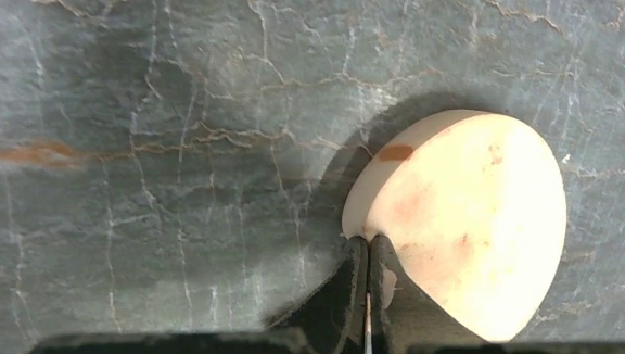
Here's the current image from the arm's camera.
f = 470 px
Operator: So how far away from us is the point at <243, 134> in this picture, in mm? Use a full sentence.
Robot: From where the picture was taken, the point at <243, 134> is about 126 millimeters away.
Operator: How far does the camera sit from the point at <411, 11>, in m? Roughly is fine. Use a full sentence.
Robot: The depth of the point at <411, 11> is 0.13 meters.
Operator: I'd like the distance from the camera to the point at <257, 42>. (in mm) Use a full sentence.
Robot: The distance between the lens and the point at <257, 42> is 118 millimeters.
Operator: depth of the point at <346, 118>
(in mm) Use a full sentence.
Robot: The point at <346, 118> has a depth from the camera of 137 millimeters.
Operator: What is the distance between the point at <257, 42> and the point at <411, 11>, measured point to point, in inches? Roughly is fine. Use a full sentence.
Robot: The real-world distance between the point at <257, 42> and the point at <411, 11> is approximately 2 inches.
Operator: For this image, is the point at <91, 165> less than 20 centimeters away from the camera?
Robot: yes
